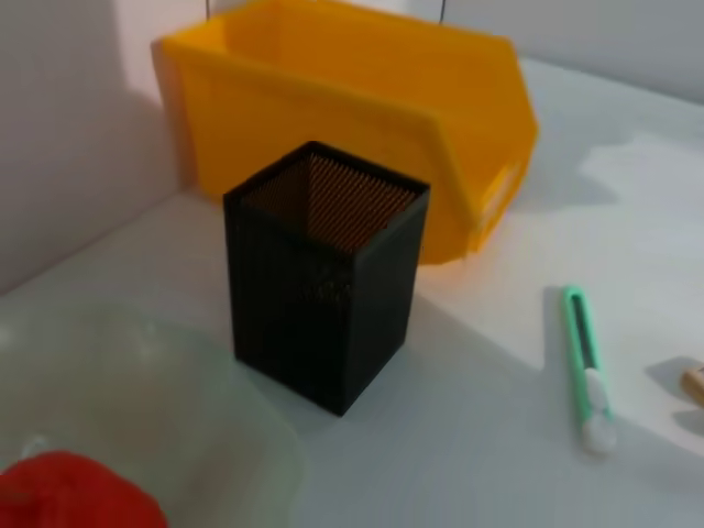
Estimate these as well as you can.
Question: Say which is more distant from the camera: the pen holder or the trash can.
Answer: The trash can

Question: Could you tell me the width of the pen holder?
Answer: 10 centimeters

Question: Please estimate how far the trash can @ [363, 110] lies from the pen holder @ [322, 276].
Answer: 13 centimeters

